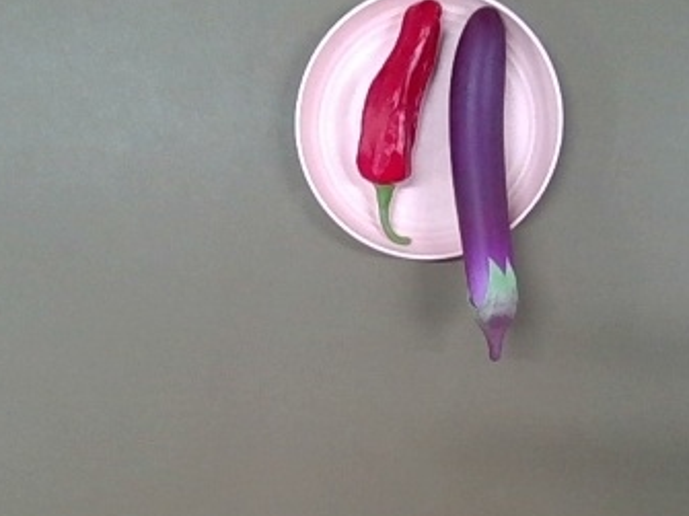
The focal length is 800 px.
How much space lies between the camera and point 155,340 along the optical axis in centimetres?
65.6

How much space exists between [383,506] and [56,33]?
45.6cm

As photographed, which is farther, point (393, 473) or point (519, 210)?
point (393, 473)

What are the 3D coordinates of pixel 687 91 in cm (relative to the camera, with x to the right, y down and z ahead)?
(26.3, -12.6, 61.7)

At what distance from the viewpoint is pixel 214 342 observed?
653 mm

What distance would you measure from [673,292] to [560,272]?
9.2cm

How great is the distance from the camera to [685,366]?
632mm

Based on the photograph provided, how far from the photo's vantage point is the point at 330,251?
642 millimetres

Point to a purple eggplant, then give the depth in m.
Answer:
(482, 146), 0.579 m

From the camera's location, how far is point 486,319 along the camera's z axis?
1.861 feet

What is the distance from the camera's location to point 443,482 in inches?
25.61

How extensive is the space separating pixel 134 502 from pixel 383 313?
0.268 meters

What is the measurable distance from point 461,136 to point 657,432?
293mm

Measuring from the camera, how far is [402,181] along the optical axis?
631mm

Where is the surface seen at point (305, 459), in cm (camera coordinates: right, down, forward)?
(-3.3, 16.9, 65.6)

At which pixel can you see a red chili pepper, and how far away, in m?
(397,107), 0.596 m

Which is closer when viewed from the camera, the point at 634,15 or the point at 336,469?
the point at 634,15

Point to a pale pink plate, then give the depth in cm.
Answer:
[330,112], 62.3 cm

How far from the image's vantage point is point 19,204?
0.654 meters
